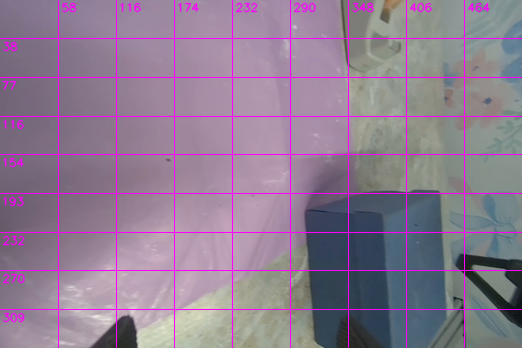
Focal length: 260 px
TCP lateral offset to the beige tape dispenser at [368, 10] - Right 14.4 centimetres.
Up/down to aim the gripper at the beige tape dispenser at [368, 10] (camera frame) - Up.
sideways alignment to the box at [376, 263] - Right 10.9 centimetres.
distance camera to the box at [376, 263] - 20.4 centimetres.
